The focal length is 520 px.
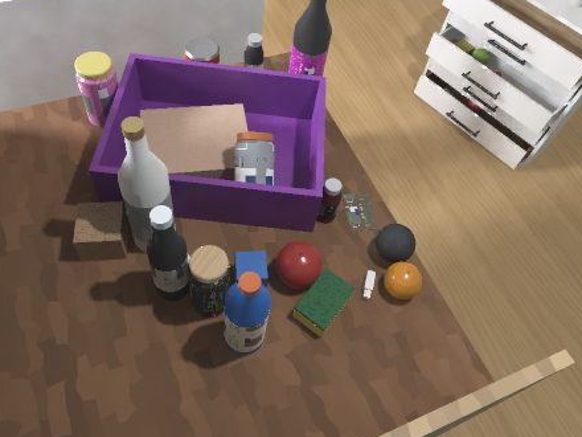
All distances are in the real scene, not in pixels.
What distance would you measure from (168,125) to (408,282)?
21.49 inches

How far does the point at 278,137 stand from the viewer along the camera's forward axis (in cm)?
111.1

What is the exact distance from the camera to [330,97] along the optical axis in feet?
6.778

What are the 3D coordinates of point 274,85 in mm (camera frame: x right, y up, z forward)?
(-35, 276, 1067)

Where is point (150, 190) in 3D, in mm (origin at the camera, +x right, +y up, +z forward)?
(-213, 44, 779)

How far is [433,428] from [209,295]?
1.197ft

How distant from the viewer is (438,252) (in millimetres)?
1736

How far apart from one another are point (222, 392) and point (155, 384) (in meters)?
0.106

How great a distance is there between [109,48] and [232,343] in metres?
0.861

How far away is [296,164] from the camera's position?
1.077m

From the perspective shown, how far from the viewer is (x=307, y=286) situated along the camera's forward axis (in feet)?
3.070

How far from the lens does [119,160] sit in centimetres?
100.5

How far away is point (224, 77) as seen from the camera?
1.056 meters

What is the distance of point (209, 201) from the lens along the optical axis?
93.0 cm

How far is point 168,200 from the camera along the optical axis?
33.09 inches

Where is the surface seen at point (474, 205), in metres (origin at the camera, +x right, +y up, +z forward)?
(0.649, 0.047, 1.856)
